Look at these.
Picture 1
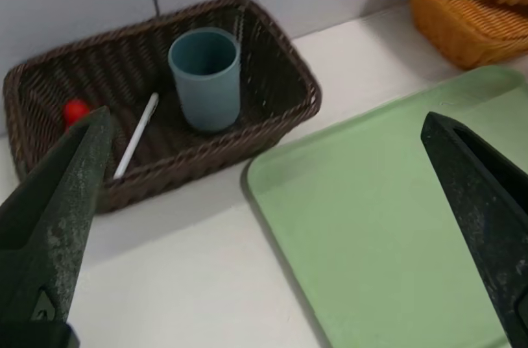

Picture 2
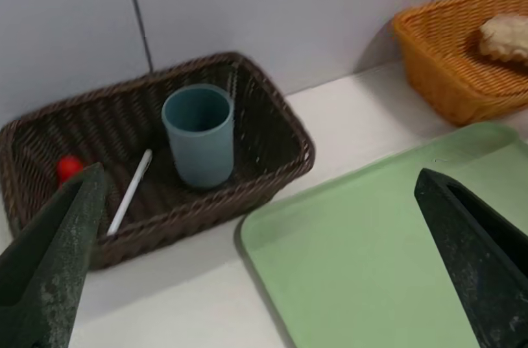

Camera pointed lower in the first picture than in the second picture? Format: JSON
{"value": "yes"}

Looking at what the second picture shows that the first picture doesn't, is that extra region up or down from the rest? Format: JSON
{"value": "up"}

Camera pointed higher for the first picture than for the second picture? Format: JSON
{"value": "no"}

